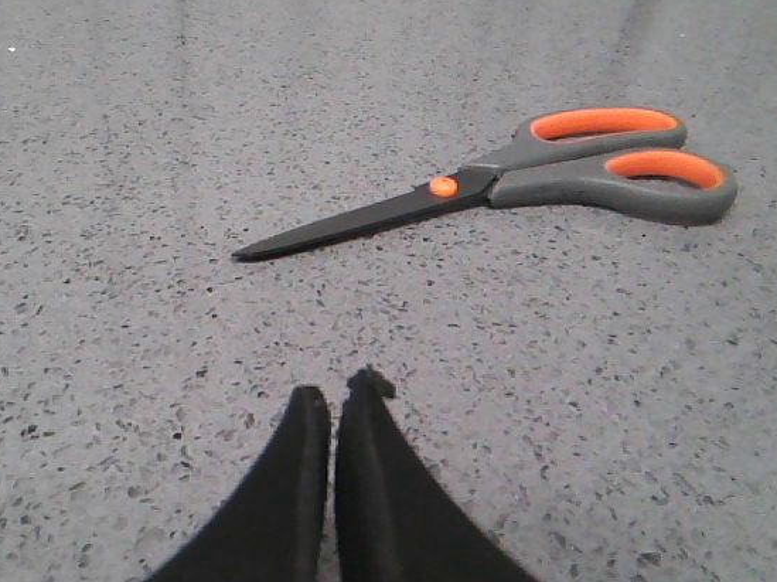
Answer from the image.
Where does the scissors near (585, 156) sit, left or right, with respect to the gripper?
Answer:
Right
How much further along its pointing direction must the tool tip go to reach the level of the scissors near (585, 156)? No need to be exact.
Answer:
About 18 cm
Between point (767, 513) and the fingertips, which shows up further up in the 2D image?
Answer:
The fingertips
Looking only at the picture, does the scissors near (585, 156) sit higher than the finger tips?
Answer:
Yes
